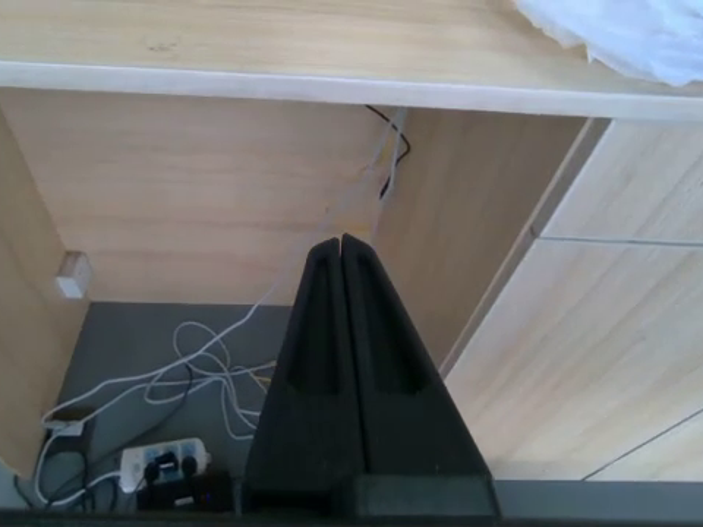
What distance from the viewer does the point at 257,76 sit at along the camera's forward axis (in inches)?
11.81

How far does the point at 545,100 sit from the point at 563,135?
89 millimetres

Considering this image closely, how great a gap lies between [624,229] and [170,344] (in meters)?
1.017

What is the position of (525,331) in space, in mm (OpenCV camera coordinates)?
(197, 78, 576)

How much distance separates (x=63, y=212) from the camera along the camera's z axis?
98.4 centimetres

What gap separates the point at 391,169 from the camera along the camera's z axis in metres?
0.942

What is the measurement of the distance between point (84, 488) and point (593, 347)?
97.8 cm

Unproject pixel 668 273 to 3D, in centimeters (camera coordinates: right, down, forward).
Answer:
(31.6, 1.0, 51.9)

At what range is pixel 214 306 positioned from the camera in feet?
4.125

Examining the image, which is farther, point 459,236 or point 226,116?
point 226,116

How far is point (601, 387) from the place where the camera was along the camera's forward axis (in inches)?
27.59

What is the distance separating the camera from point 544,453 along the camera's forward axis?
0.906m

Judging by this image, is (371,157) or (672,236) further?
(371,157)

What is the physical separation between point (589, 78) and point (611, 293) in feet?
0.857

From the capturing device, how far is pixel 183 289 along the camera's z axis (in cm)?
120.8

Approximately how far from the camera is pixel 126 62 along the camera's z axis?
0.943 feet

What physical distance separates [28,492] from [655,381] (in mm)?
1132

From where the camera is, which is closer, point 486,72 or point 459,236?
point 486,72

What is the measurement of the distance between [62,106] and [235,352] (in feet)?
2.167

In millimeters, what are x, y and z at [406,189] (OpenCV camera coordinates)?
(95, -129, 870)

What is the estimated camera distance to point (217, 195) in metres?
0.992

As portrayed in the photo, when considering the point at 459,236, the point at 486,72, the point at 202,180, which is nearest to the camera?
the point at 486,72

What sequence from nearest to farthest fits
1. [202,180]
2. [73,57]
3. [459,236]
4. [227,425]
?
[73,57]
[459,236]
[202,180]
[227,425]
